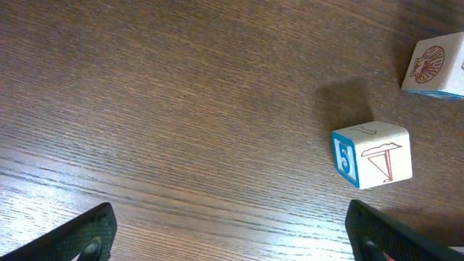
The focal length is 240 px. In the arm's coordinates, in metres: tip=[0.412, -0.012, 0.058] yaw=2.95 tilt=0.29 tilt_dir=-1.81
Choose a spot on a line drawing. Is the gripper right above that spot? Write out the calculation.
Line drawing: at (378, 151)
Where the gripper would land: (230, 163)
Gap right in the image ≈ 0.081 m
Gap up in the image ≈ 0.017 m
Image right, in the arm's axes = (cos(yaw), sin(yaw)) = (cos(2.95), sin(2.95)) = (-0.982, 0.190)
Image up, in the arm's axes = (-sin(yaw), cos(yaw)) = (-0.190, -0.982)
Move = gap right × image right + gap up × image up = 0.081 × (-0.982, 0.190) + 0.017 × (-0.190, -0.982) = (-0.083, -0.001) m
Target = tip + move = (0.412, -0.012) + (-0.083, -0.001) = (0.329, -0.013) m
Length of the move = √((-0.083)² + (-0.001)²) = 0.083 m
Lined up (within 0.02 m)? 0.083 ≥ 0.02, so no
